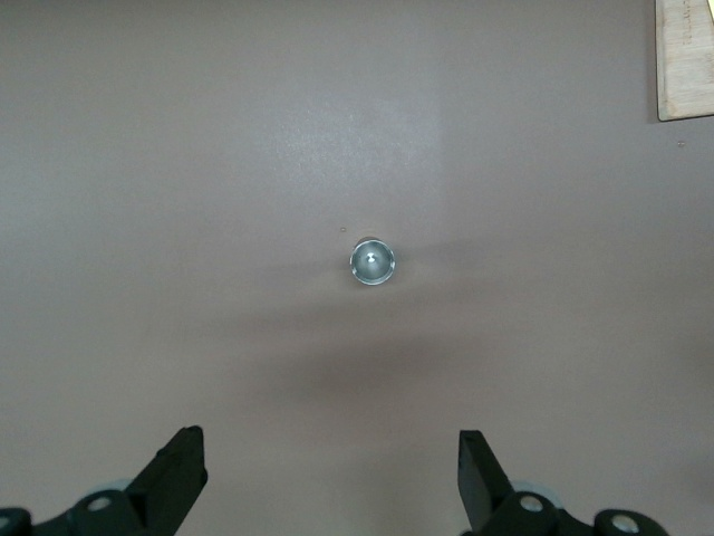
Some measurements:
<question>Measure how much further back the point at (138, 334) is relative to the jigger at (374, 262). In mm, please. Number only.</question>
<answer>123</answer>
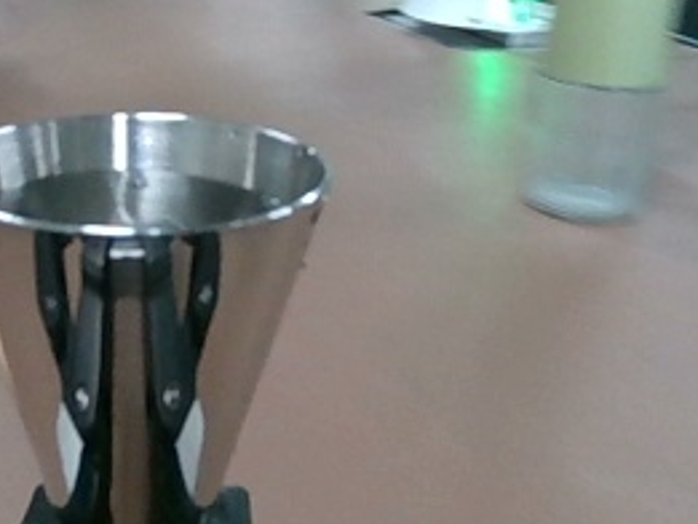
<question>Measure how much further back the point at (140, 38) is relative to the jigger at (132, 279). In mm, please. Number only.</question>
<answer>886</answer>
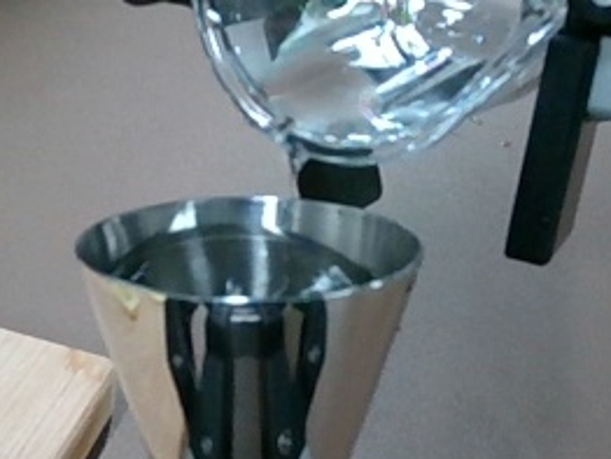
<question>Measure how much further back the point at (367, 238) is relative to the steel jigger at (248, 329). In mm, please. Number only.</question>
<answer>31</answer>
